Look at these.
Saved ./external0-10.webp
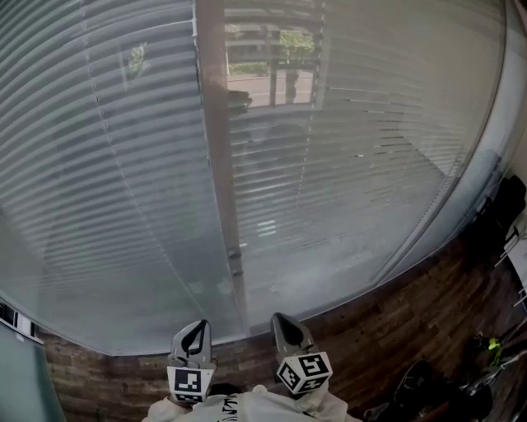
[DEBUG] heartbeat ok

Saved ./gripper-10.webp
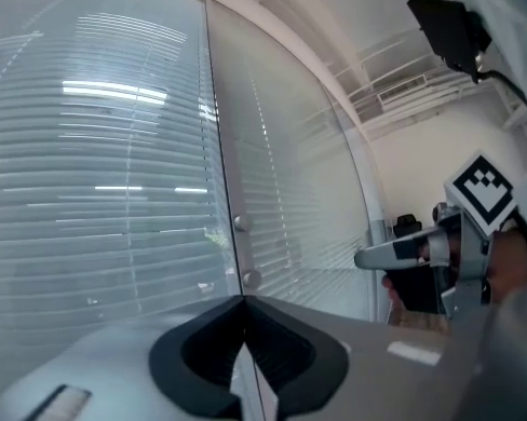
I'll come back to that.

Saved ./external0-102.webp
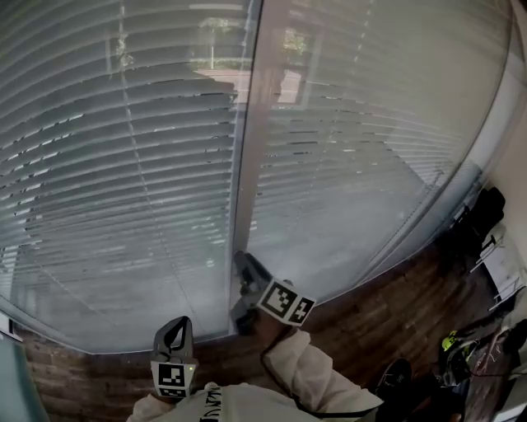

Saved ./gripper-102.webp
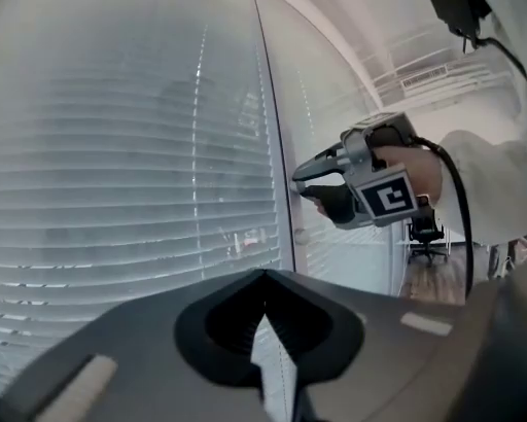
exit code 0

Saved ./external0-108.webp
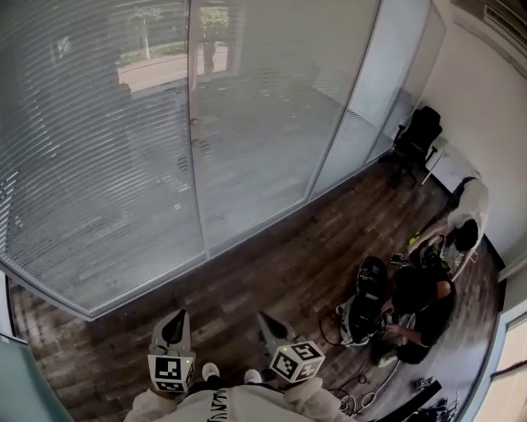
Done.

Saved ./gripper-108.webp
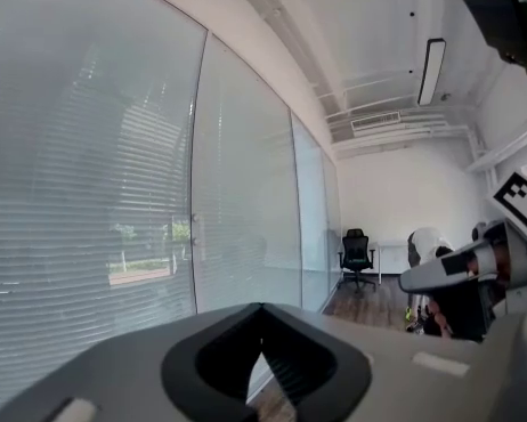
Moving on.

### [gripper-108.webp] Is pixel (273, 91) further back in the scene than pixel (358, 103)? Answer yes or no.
no

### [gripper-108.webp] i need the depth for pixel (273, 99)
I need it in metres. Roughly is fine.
1.17 metres

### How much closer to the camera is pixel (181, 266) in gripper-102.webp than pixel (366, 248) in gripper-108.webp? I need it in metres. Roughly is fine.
2.29 metres

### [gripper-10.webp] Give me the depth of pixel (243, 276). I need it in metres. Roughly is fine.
0.23 metres

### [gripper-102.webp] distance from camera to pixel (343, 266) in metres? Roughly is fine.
0.39 metres

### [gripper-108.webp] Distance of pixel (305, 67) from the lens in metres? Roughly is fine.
1.89 metres

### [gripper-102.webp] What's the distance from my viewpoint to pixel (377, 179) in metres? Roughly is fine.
0.12 metres

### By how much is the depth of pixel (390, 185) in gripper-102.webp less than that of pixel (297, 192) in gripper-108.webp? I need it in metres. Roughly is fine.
1.21 metres

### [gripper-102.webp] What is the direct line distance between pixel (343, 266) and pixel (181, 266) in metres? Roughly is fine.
0.40 metres

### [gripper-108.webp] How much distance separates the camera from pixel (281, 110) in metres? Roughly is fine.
1.26 metres

